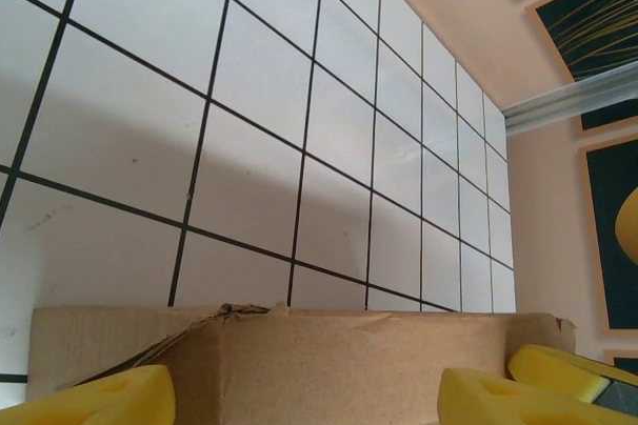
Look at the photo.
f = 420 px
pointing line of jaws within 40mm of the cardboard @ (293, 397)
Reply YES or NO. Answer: YES
